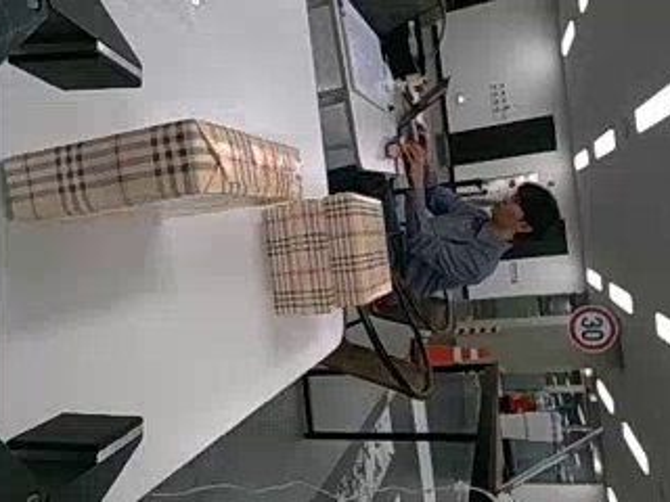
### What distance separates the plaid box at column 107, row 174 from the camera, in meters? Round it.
0.21 meters

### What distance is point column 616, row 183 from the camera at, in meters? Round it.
6.31 meters

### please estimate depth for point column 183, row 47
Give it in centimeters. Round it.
36 centimeters

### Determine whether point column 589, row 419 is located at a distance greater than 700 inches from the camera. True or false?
False

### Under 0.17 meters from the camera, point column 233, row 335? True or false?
False

